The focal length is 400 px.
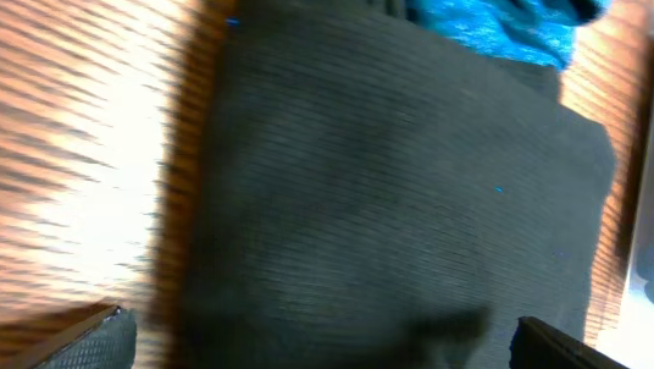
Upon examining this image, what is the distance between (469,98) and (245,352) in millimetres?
83

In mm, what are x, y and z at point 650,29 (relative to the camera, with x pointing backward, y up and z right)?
(-274, 105, 221)

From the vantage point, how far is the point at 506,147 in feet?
0.370

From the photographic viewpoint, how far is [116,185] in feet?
0.305

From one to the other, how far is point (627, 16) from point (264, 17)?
0.896ft

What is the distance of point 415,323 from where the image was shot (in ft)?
0.326

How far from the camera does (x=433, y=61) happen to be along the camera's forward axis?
0.318 ft

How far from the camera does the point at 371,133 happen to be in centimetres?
9.2

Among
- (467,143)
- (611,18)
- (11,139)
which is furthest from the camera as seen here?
(611,18)

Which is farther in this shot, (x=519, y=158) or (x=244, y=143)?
(x=519, y=158)

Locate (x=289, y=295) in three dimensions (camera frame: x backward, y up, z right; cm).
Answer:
(-8.6, -2.4, -0.8)

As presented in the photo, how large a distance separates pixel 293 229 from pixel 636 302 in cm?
28.8

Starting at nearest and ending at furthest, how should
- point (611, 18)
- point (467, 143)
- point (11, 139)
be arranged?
point (11, 139) → point (467, 143) → point (611, 18)

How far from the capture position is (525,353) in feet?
0.291

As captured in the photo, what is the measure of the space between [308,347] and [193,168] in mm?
53

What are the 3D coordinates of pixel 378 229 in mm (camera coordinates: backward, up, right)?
(-94, -11, 12)

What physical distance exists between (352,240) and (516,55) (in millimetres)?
88

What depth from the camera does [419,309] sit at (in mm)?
100

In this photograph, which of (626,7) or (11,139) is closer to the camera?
(11,139)

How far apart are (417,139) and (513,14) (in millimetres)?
61

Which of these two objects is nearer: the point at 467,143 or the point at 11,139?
the point at 11,139

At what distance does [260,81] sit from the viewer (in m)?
0.085

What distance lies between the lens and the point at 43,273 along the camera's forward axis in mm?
86
